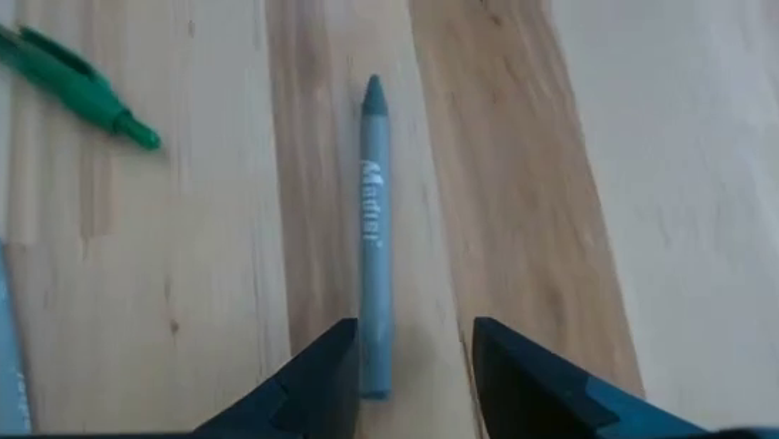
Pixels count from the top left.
[request] Along the approach direction, how far is the green pen located at (49,70) past the fingertips in centimetres?
[reply] 4.4 cm
[request] Does the grey crayon located at (372,234) lie left or right of the jaws?
[reply] left
[request] Along the approach axis only, how far from the fingertips to the grey crayon located at (372,234) in centimetres?
[reply] 2.0 cm
